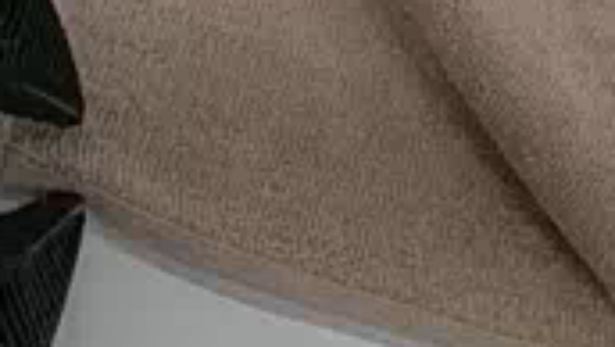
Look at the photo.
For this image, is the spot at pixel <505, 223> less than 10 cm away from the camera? no
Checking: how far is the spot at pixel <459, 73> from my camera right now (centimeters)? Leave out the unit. 23.6
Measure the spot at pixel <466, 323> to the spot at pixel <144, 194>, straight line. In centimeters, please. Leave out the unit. 10.2
